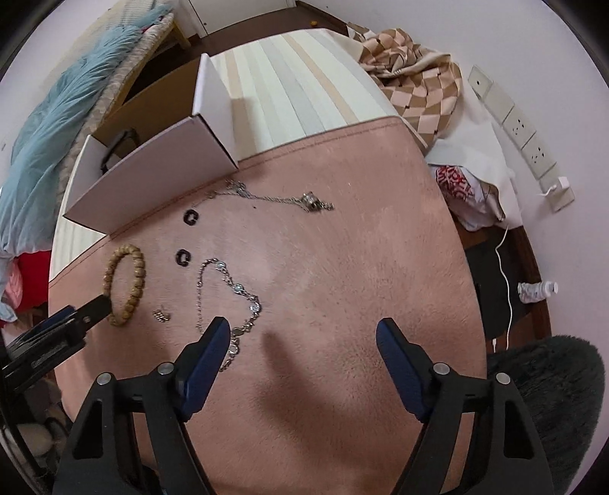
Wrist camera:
Tell me the distance between the camera and the surface at column 467, row 336. (in inches) Tell me briefly.
Answer:
About 4.9 in from the camera.
Where along the depth axis is the surface at column 112, row 284, counting from the camera in inches? Use a full sentence.
Answer:
The camera is 7.3 in from the surface at column 112, row 284.
Find the real distance, not the image one, between the surface at column 307, row 147 and the surface at column 400, row 448. (in inches) Tell me briefly.
Answer:
I'd say 9.6 in.
I'd like the distance from the camera to the surface at column 181, row 214. (in inches) Tell me briefly.
Answer:
Depth: 7.3 in.
